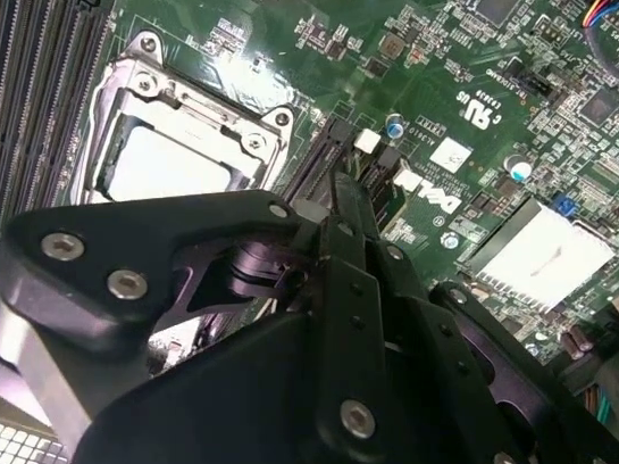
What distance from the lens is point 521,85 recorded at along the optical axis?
16.3 cm

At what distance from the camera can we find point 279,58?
0.165 meters

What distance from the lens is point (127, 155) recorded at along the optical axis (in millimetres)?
182

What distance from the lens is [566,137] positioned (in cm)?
17.6

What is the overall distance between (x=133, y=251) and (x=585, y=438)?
0.095 meters

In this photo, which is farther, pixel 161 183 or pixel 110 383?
pixel 161 183

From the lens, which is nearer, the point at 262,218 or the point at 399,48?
the point at 262,218

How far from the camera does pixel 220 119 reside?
174mm

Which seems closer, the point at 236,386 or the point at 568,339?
the point at 236,386

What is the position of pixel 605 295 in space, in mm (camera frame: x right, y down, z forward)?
(146, 31, 220)

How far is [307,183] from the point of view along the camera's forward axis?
0.629 ft

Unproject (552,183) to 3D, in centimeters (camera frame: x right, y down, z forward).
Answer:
(10.2, -2.0, 18.8)

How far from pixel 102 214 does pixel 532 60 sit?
0.154 meters

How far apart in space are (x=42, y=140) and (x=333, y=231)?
0.457 ft

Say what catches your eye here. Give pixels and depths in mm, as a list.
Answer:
- silver-topped processor [165, 163]: 183 mm

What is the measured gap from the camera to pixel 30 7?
0.156 meters

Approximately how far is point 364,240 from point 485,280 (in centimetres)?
11.4

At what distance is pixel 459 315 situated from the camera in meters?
0.117
